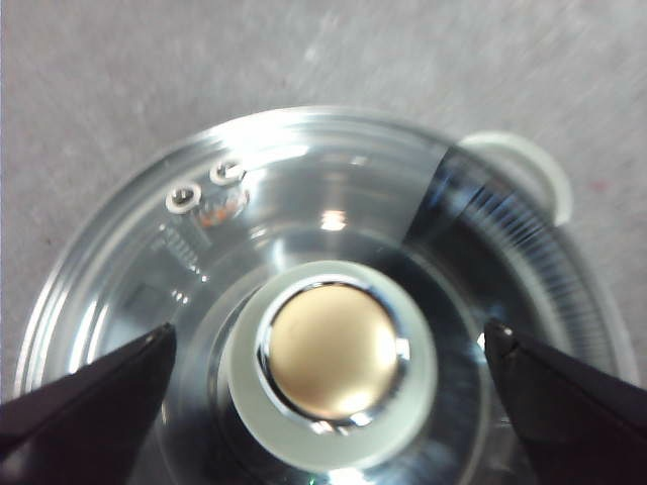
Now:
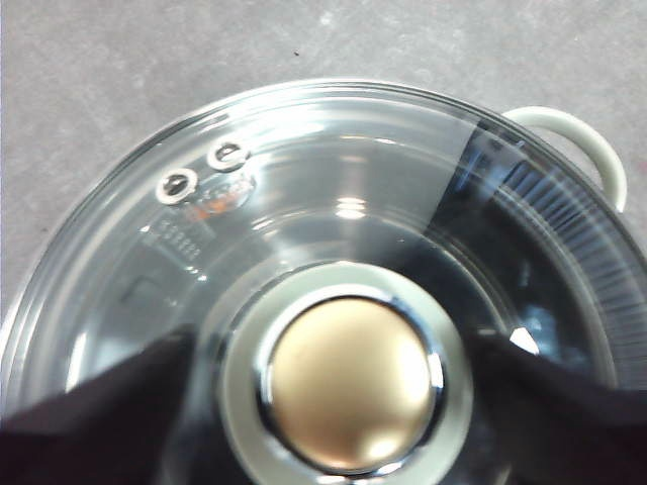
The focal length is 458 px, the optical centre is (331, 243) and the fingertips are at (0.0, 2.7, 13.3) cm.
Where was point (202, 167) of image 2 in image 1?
[204, 182]
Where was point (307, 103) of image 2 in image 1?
[296, 130]
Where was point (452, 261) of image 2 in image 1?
[426, 268]
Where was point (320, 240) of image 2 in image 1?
[308, 249]
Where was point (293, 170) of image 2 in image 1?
[283, 186]
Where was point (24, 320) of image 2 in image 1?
[49, 313]
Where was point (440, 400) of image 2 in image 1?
[404, 366]
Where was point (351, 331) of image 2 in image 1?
[334, 309]
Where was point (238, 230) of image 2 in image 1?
[235, 238]
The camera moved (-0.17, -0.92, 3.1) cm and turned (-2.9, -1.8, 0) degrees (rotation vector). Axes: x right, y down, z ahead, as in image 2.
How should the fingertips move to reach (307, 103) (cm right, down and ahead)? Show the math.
Same point in image 1: (296, 130)
Lens distortion: small
With the camera's turn undone = (296, 130) rotated by (2.9, 1.8, 0) degrees = (310, 105)
Disparity in x = 310 - 307 = 3 px, too small to triangulate
Depth by eye ~ 19.5 cm
Right of the camera = (x - centre x) * depth / focal length = (307 - 331) * 19.5 / 458 = -1.0 cm
Down from the camera = (y - centre y) * depth / focal length = (103 - 243) * 19.5 / 458 = -6.0 cm
Offset = (right, down, depth) - fingertips = (-1.0, -6.0, 19.5) - (0.0, 2.7, 13.3) = (-1.0, -8.7, 6.2) cm
Would closing now pinch that exact spot? no
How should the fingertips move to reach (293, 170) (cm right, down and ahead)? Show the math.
Same point in image 1: (283, 186)
Lens distortion: small
With the camera's turn undone = (283, 186) rotated by (2.9, 1.8, 0) degrees = (297, 162)
Disparity in y = 162 - 170 = -8 px, too small to triangulate
Depth by eye ~ 19.5 cm
Right of the camera = (x - centre x) * depth / focal length = (293 - 331) * 19.5 / 458 = -1.6 cm
Down from the camera = (y - centre y) * depth / focal length = (170 - 243) * 19.5 / 458 = -3.1 cm
Offset = (right, down, depth) - fingertips = (-1.6, -3.1, 19.5) - (0.0, 2.7, 13.3) = (-1.6, -5.8, 6.2) cm
Would closing now pinch that exact spot? no
